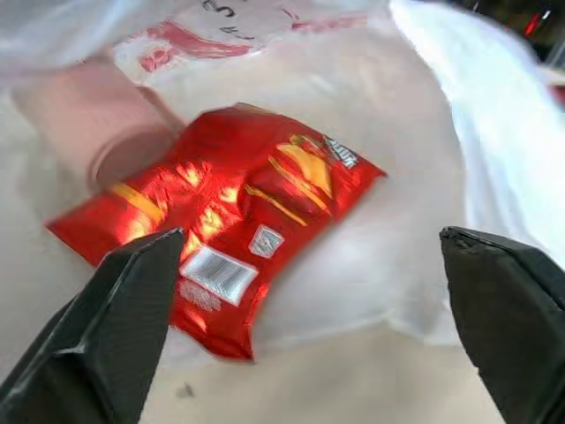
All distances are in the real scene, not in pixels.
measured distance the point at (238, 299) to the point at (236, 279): 1 cm
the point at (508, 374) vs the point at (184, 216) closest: the point at (508, 374)
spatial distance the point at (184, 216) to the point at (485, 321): 12 cm
